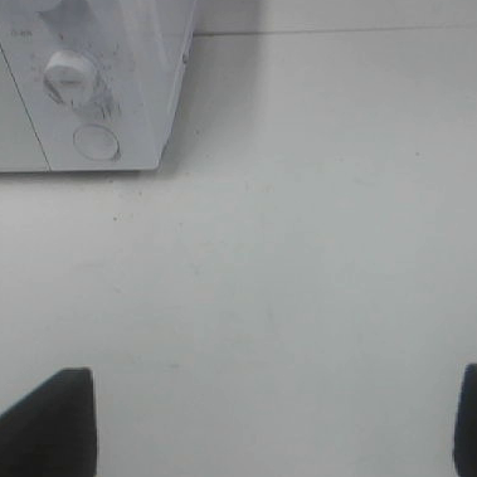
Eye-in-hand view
(1) Compute the left/right, up/down and forward/back components of the move to the microwave at (x=23, y=64), in the hand frame. [m]
Solution: Left by 0.176 metres / up by 0.032 metres / forward by 0.385 metres
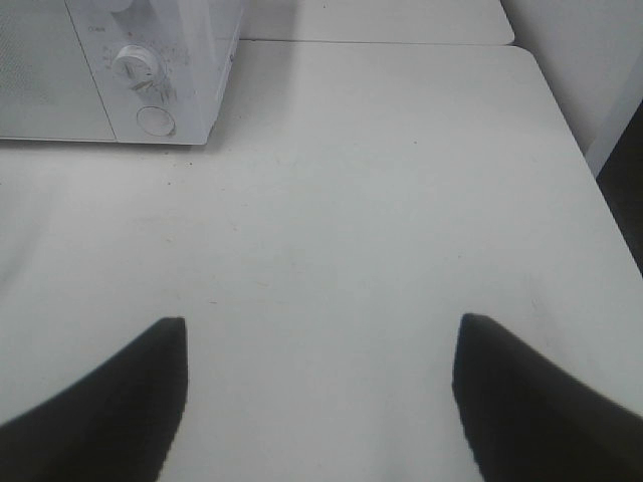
(2) Compute the left/right, up/down and forward/back components of the move to the microwave at (x=122, y=60), in the hand frame. [m]
Solution: Left by 0.165 metres / up by 0.046 metres / forward by 0.361 metres
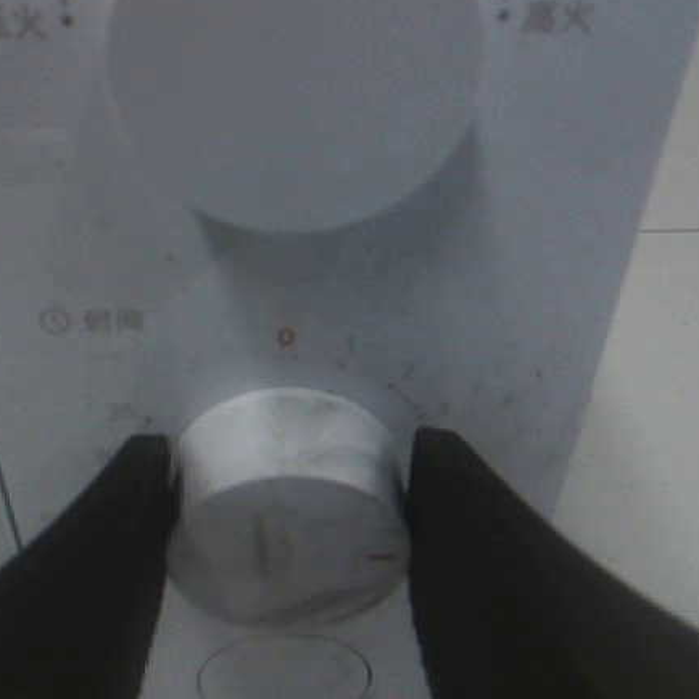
(3) Compute the left/right, up/down and forward/back components of the move to the round button, in the hand frame. [m]
Solution: Right by 0.000 metres / down by 0.056 metres / forward by 0.019 metres
